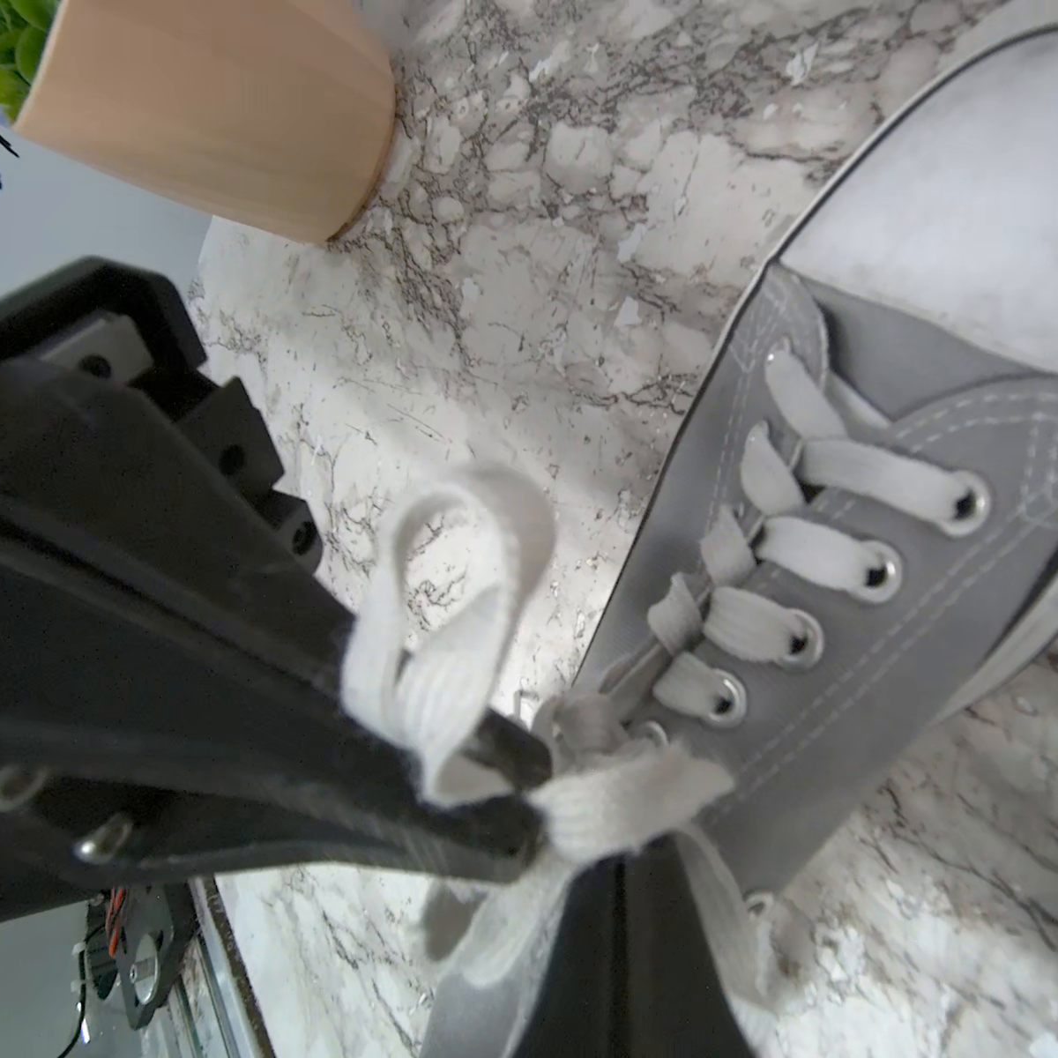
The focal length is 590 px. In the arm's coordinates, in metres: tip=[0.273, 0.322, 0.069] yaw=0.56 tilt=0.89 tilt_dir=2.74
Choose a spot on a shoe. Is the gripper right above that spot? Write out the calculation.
Shoe: pixel (986, 346)
Spot straight below the gripper: (765, 796)
Offset right in the image ~ 0.059 m
Offset up in the image ~ 0.075 m
Image right, in the arm's axes = (cos(yaw), sin(yaw)) = (cos(0.56), sin(0.56)) = (0.847, 0.531)
Image up, in the arm's axes = (-sin(yaw), cos(yaw)) = (-0.531, 0.847)
Move = offset right * image right + offset up * image up = 0.059 * (0.847, 0.531) + 0.075 * (-0.531, 0.847) = (0.010, 0.095) m
Goal = tip + move = (0.273, 0.322) + (0.010, 0.095) = (0.283, 0.417) m
Length of the move = sqrt(0.010**2 + 0.095**2) = 0.096 m
Lined up (within 0.02 m)? 0.096 >= 0.02, so no
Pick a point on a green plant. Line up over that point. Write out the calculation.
Green plant: pixel (21, 38)
Spot straight below the gripper: (765, 796)
Offset right in the image ~ -0.240 m
Offset up in the image ~ 0.254 m
Image right, in the arm's axes = (cos(yaw), sin(yaw)) = (cos(0.56), sin(0.56)) = (0.847, 0.531)
Image up, in the arm's axes = (-sin(yaw), cos(yaw)) = (-0.531, 0.847)
Move = offset right * image right + offset up * image up = -0.240 * (0.847, 0.531) + 0.254 * (-0.531, 0.847) = (-0.338, 0.088) m
Goal = tip + move = (0.273, 0.322) + (-0.338, 0.088) = (-0.065, 0.410) m
Length of the move = sqrt((-0.338)**2 + 0.088**2) = 0.349 m
Already lined up (within 0.02 m)? 0.349 >= 0.02, so no
